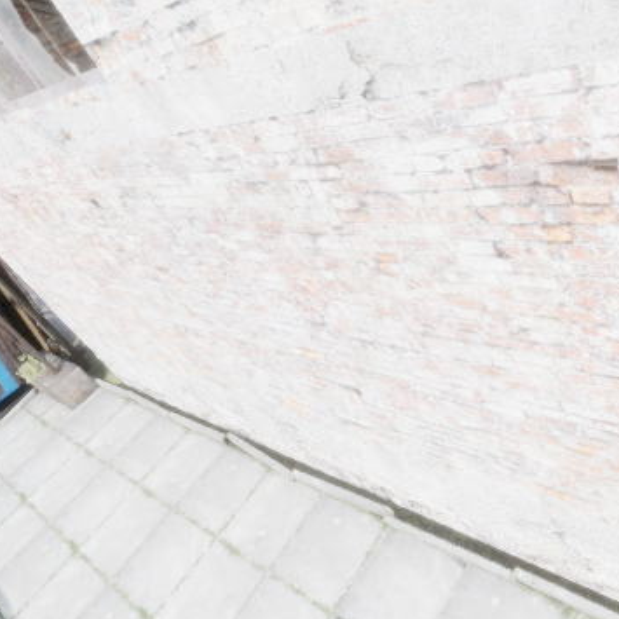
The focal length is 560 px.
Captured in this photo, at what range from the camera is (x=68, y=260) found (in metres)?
7.22

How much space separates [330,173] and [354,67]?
670 millimetres

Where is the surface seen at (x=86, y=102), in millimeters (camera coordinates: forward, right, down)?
(4009, -1456, -1413)

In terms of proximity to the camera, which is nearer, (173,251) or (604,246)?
(604,246)

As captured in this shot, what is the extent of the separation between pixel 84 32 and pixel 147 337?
4.62 m

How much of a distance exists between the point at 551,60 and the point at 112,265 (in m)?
5.40

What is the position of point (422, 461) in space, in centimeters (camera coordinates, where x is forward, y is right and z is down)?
(477, 100, 129)

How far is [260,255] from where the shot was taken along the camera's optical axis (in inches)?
157

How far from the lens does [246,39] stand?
2.55 meters

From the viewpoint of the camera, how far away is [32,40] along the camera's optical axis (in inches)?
358

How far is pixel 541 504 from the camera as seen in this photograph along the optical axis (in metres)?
3.94

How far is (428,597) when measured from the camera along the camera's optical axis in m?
5.13

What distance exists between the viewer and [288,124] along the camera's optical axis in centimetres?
278

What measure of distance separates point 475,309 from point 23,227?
248 inches

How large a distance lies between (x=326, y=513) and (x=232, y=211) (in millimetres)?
4040

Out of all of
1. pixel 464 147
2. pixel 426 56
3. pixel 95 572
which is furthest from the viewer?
pixel 95 572

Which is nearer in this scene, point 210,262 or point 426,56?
point 426,56

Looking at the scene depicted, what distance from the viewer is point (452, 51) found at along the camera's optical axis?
6.21ft

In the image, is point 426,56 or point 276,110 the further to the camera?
point 276,110

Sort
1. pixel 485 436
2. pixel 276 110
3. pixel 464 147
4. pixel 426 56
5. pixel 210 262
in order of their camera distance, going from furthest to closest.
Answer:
pixel 210 262
pixel 485 436
pixel 276 110
pixel 464 147
pixel 426 56

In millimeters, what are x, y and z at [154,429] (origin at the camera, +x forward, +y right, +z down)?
(9444, -2314, 1843)

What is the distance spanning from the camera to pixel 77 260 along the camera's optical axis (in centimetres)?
698

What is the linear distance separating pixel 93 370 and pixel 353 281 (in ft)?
32.2
